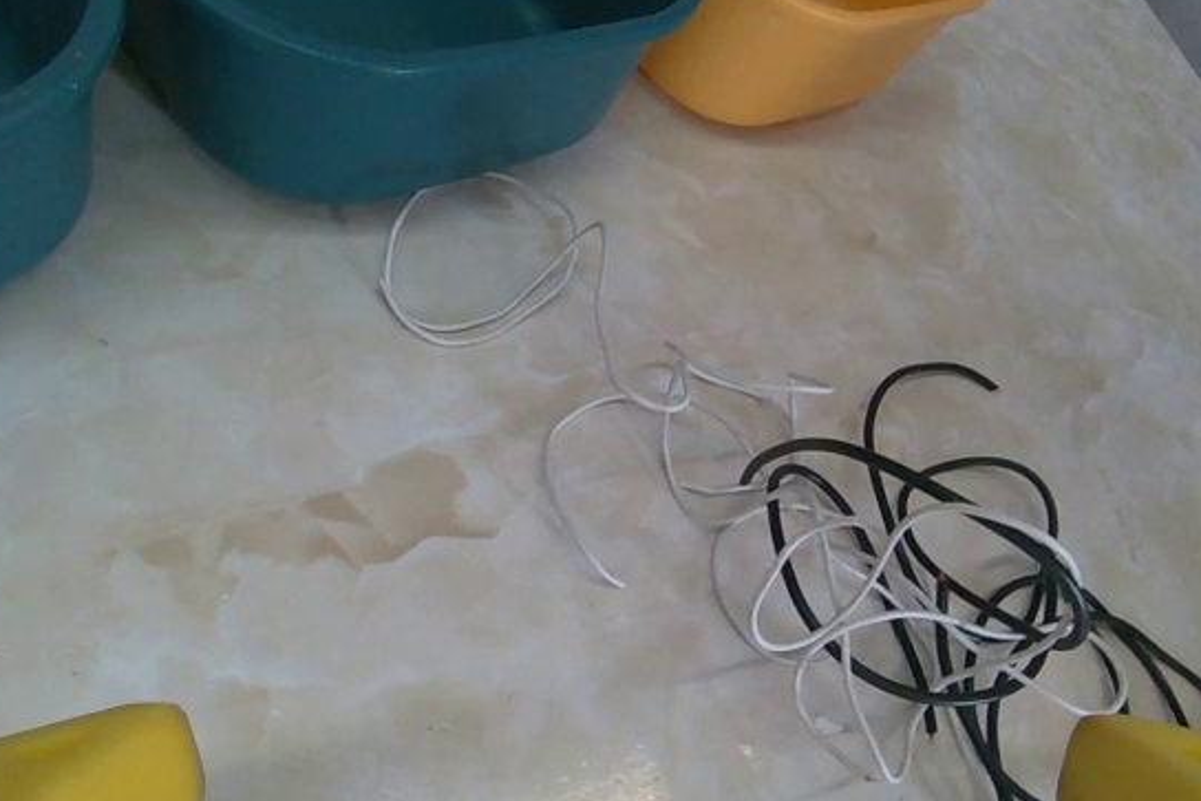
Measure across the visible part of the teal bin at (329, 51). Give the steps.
Real size ≈ 13.3 cm
Edge pixels: (131, 51), (643, 51)
Size in pixels = 643 - 131 = 512 px
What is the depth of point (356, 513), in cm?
21.0
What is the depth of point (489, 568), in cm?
21.7
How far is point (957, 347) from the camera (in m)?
0.335
